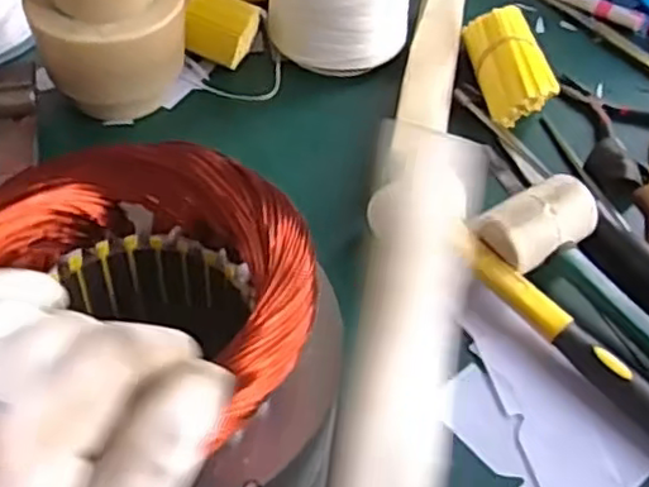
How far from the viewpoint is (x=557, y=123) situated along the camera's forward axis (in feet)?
2.064

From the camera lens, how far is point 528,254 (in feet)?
1.646

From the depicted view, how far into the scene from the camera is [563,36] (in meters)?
0.729

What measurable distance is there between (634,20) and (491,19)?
0.177m

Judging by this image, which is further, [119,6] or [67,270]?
[119,6]

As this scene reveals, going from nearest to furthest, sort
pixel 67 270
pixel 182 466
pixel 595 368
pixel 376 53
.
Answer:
pixel 182 466 < pixel 67 270 < pixel 595 368 < pixel 376 53

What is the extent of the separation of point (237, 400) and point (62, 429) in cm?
7.2

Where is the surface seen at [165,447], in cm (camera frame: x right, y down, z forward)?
(-4.4, 5.5, 21.6)

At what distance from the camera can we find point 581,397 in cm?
45.9

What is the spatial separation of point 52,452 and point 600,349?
350 mm

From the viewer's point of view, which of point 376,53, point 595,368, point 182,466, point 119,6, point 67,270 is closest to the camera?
point 182,466

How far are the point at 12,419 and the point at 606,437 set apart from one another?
352 mm

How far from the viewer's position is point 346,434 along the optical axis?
0.881ft

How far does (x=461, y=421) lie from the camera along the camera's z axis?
0.464m

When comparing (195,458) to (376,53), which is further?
(376,53)

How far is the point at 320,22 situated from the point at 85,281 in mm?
358

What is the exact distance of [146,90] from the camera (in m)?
0.588

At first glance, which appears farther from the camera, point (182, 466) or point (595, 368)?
point (595, 368)

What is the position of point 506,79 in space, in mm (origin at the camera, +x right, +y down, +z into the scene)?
(139, -125, 601)

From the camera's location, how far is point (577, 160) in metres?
0.606

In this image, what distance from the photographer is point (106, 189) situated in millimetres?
322

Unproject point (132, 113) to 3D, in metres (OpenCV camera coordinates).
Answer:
(-0.149, -0.101, 0.608)

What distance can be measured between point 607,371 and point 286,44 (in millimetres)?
367
